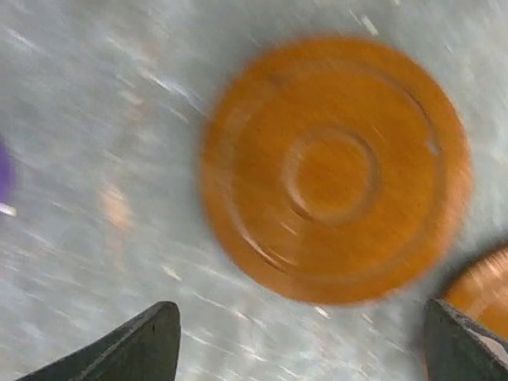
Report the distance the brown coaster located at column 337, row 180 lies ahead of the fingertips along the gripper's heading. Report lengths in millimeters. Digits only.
73
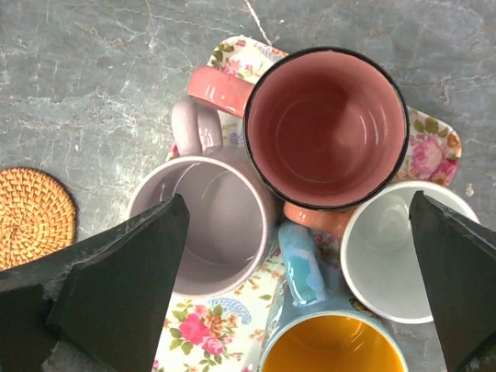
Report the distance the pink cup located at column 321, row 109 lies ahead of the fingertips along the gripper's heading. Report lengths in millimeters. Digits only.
151
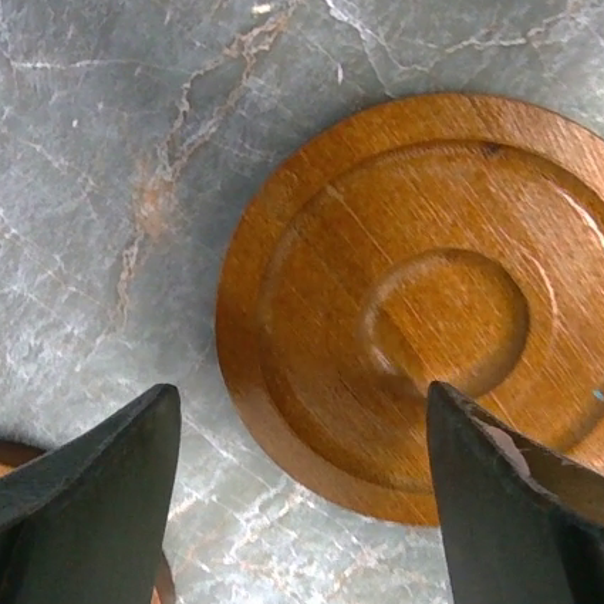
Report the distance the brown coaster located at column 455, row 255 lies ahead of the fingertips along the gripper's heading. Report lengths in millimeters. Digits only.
22
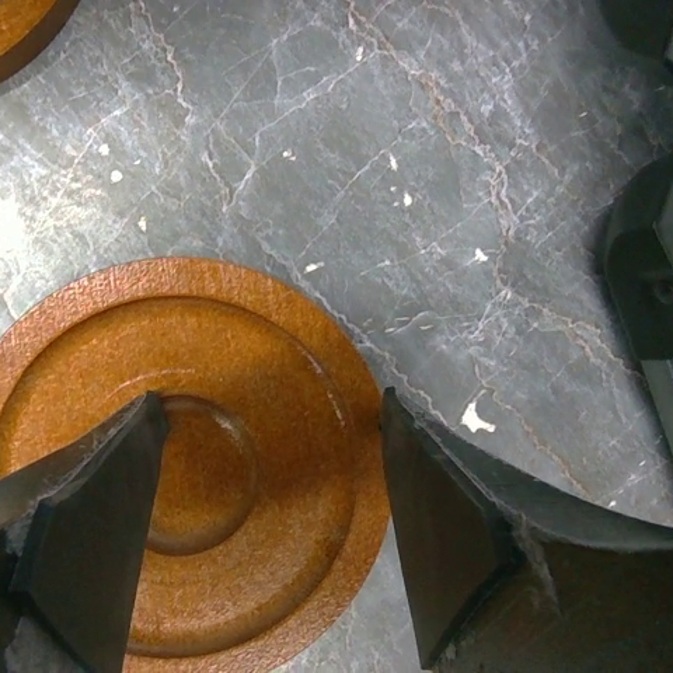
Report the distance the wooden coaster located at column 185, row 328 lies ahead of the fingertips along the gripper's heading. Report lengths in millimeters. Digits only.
17
